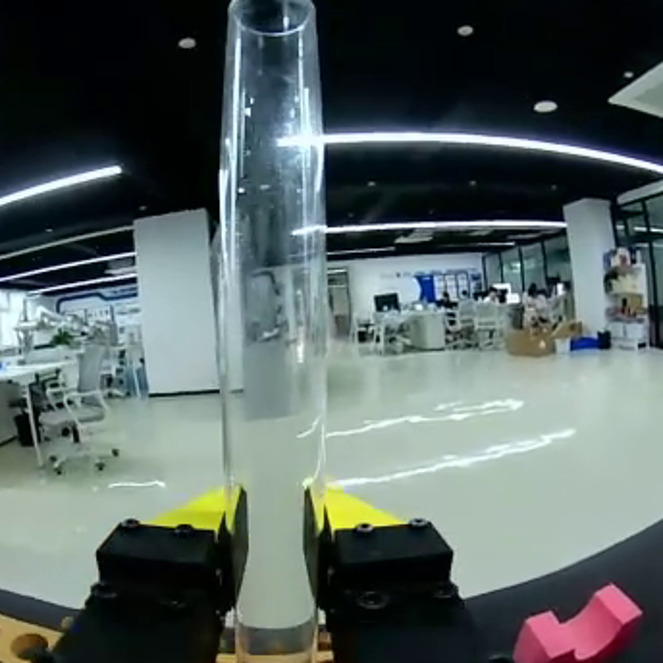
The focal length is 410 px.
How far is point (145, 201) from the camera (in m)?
4.56
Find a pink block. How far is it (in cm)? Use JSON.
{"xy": [550, 644], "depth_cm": 14.9}
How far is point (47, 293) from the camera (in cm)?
518.1
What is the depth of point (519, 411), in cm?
304.0
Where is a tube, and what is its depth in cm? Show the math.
Location: (276, 295)
Endpoints: (220, 363), (324, 363)
Apparent size = 324 - 220 = 104 px
True size: about 2.1 cm
Depth = focal length * true size / apparent size = 410 * 2.1 / 104 = 8.3 cm
